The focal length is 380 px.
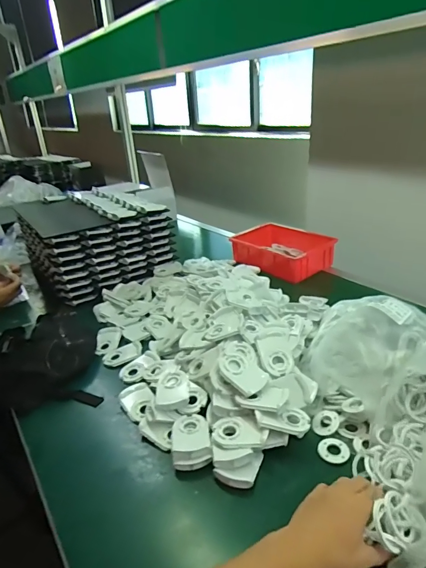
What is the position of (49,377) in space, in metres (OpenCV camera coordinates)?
(-0.323, 0.185, 0.755)

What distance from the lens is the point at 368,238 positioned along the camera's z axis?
1190 millimetres

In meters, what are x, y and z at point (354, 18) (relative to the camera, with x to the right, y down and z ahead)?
(0.600, -1.121, 1.618)

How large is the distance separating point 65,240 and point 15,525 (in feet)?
3.79

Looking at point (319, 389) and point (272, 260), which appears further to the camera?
point (272, 260)

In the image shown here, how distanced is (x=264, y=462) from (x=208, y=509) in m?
0.10

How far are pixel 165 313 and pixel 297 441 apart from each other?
48.0 cm

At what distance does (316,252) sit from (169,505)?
83.5cm

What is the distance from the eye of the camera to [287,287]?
1197 mm

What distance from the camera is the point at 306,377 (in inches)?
26.05

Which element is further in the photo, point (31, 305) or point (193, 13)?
point (193, 13)

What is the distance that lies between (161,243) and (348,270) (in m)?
0.61

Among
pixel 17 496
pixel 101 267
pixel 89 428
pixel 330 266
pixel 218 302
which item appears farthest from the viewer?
pixel 17 496

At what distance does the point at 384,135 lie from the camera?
1094mm

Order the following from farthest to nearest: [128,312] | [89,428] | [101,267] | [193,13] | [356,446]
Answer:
[193,13] > [101,267] > [128,312] > [89,428] > [356,446]

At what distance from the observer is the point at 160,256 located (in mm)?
1235

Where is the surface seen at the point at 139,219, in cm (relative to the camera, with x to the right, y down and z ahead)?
(-21.8, -19.1, 114.3)

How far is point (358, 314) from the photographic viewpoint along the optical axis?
28.20 inches

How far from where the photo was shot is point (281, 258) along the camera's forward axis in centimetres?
116.1

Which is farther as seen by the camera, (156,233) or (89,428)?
(156,233)

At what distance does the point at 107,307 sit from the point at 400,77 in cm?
100.8

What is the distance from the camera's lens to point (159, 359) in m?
0.80

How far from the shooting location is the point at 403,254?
116.4cm
